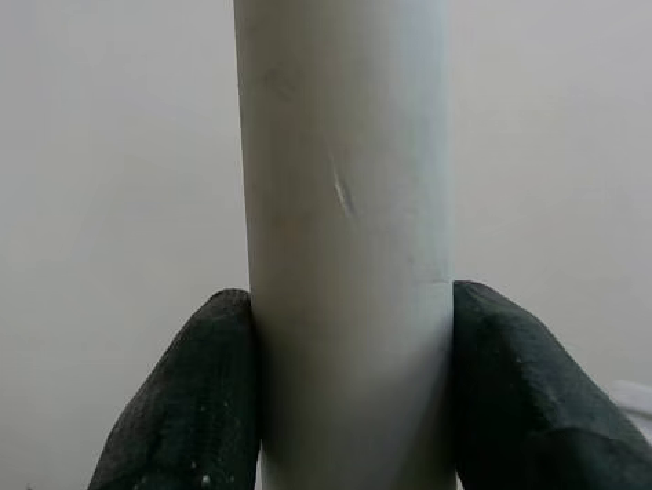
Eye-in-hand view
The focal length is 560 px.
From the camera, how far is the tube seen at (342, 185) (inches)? 2.9 inches
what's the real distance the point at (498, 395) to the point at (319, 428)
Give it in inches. 1.0 inches
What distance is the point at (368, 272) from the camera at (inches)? 3.0 inches
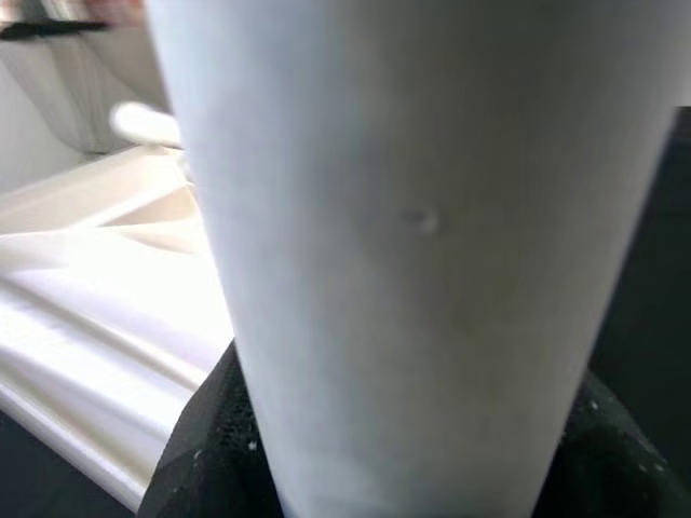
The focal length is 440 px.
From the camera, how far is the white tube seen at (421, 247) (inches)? 1.8 inches
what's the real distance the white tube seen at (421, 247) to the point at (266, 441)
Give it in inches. 1.5 inches
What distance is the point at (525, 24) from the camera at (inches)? 1.5 inches
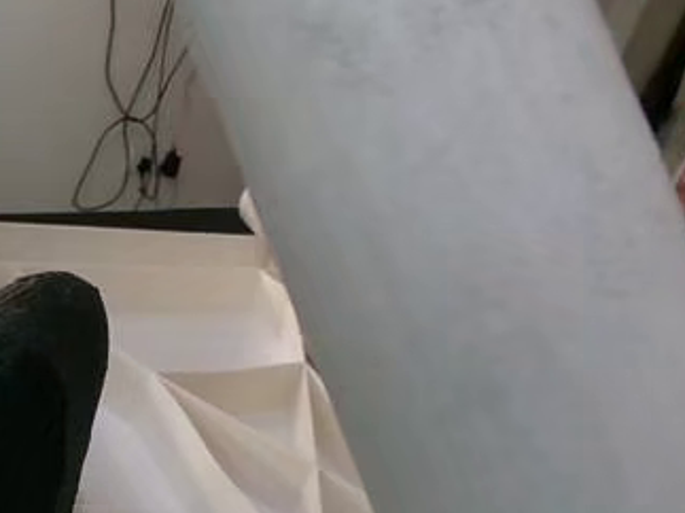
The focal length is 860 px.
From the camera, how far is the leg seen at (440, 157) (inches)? 2.4 inches
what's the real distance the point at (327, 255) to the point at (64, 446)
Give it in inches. 1.5 inches
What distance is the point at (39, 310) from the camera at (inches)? 3.3 inches
